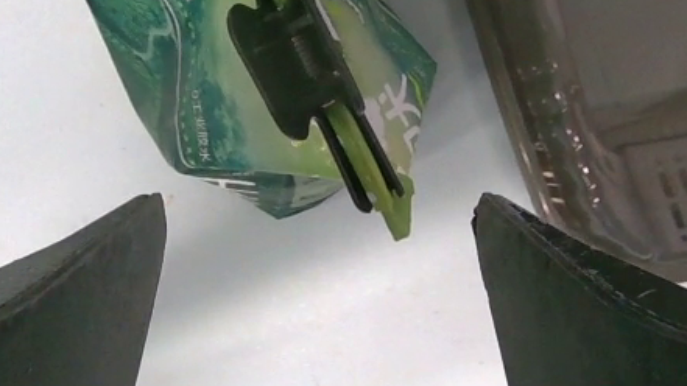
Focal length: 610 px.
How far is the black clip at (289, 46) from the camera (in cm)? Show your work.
Real span: about 2.3 cm
Endpoints: (247, 67), (327, 28)
Span in the image = sqrt((327 - 247)^2 + (67 - 28)^2) = 89 px
Distance = focal length * real span / span in the image = 610 * 2.3 / 89 = 15.8 cm
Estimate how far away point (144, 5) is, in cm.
23.5
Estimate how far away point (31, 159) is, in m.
0.354
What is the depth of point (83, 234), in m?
0.117
